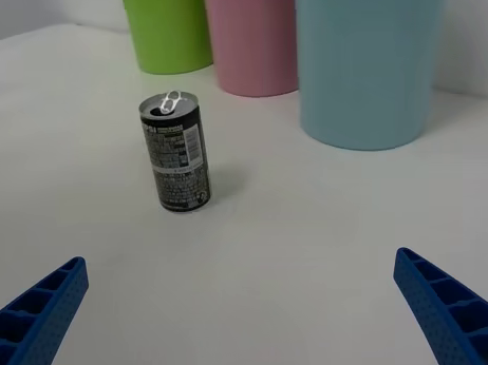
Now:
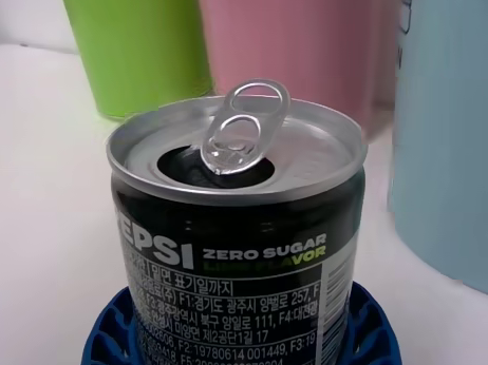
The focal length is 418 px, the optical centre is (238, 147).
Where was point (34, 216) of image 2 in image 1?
[106, 119]
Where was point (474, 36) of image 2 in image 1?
[311, 21]
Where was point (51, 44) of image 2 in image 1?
[101, 25]
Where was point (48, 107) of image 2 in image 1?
[104, 66]
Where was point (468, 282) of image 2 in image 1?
[325, 142]
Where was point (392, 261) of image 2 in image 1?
[293, 136]
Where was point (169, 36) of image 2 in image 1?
[187, 20]
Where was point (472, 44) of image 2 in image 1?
[311, 24]
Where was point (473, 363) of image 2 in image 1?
[313, 167]
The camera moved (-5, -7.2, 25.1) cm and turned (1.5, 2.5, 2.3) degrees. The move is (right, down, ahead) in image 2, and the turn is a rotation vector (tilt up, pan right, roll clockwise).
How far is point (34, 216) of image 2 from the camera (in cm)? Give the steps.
Same point in image 1: (106, 119)
Lens distortion: small
Corrected for the turn = (106, 119) rotated by (-1.5, -2.5, -2.3) degrees = (85, 135)
Disparity in y = 135 − 216 = -81 px
Pixels from centre = 135 − 147 = -12 px
Depth = (focal length × move down − pixels from centre × move ahead) / disparity = (418 × (-7.2) − (-12) × 25.1) / (-81) = (-3009.6 − (-301.2)) / (-81) = -2708.4 / (-81) = 33.4 cm
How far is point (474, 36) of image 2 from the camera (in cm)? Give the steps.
Same point in image 1: (311, 21)
Lens distortion: small
Corrected for the turn = (311, 21) rotated by (-1.5, -2.5, -2.3) degrees = (287, 31)
Disparity in x = 287 − 474 = -187 px
Pixels from centre = 287 − 238 = 49 px
Depth = (focal length × move right − pixels from centre × move ahead) / disparity = (418 × (-5) − 49 × 25.1) / (-187) = (-2090 − 1229.9) / (-187) = -3319.9 / (-187) = 17.8 cm
